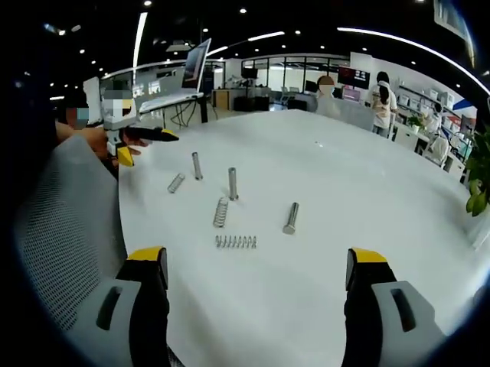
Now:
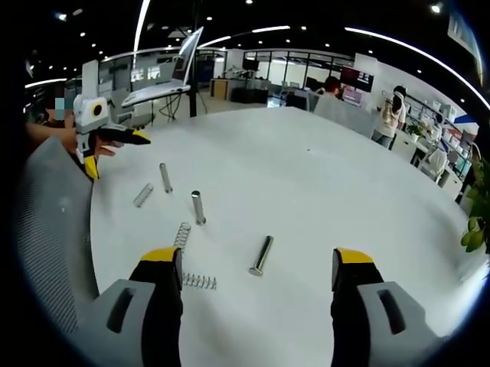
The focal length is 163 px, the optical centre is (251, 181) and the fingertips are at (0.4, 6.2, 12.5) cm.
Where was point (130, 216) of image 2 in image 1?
[164, 201]
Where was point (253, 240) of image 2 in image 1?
[282, 208]
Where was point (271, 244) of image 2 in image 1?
[297, 209]
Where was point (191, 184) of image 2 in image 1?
[219, 172]
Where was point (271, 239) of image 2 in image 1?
[297, 205]
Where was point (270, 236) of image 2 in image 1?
[296, 203]
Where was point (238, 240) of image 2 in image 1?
[269, 208]
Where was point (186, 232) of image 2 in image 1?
[224, 206]
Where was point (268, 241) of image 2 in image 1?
[295, 206]
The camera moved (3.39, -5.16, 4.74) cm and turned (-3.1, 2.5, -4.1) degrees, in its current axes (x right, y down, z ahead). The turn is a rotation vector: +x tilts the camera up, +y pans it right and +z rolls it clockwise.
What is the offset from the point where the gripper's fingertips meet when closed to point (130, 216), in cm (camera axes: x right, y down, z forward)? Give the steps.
In image 1: (164, 201)
Lens distortion: too large to triangulate
Depth by eye ≈ 21.7 cm
Right of the camera ≈ -20.7 cm
Down from the camera ≈ 6.1 cm
Offset = (right, down, depth) - fingertips = (-20.7, 6.1, 21.7) - (0.4, 6.2, 12.5) = (-21.1, -0.1, 9.2) cm
Between the fingers? no
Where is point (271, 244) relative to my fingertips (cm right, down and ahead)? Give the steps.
In image 1: (297, 209)
Lens distortion: too large to triangulate
Depth by eye ≈ 21.2 cm
Right of the camera ≈ 2.8 cm
Down from the camera ≈ 8.9 cm
Offset = (right, down, depth) - fingertips = (2.8, 8.9, 21.2) - (0.4, 6.2, 12.5) = (2.4, 2.7, 8.7) cm
Between the fingers? no
